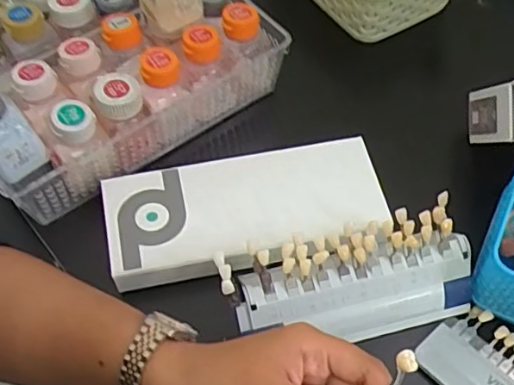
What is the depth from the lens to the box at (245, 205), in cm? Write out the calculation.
Edges: (106, 240), (381, 187)
Real size across the line of sight ~ 21.9 cm
Size in the image = sqrt((381 - 106)**2 + (240 - 187)**2) = 280 px
Focal length ~ 580 px
Depth = focal length * real size / size in the image = 580 * 21.9 / 280 = 45.4 cm
